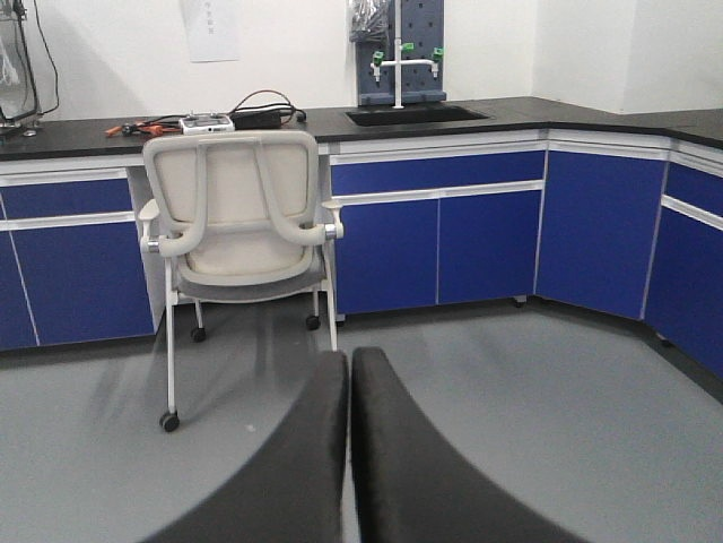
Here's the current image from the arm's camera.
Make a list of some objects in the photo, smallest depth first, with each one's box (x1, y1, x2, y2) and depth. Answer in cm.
1. white office chair: [139, 130, 343, 432]; 144.0 cm
2. white electronic device: [178, 113, 235, 135]; 182.8 cm
3. blue cabinet: [0, 169, 155, 350]; 184.3 cm
4. blue cabinet: [537, 152, 665, 319]; 189.5 cm
5. blue cabinet: [332, 150, 545, 313]; 199.8 cm
6. black cable: [228, 89, 306, 124]; 203.5 cm
7. black cable: [143, 114, 185, 124]; 210.7 cm
8. black sink: [347, 105, 489, 127]; 224.9 cm
9. white paper sheet: [181, 0, 238, 62]; 230.6 cm
10. white lab faucet: [371, 0, 443, 109]; 231.3 cm
11. blue pegboard: [356, 0, 446, 105]; 238.7 cm

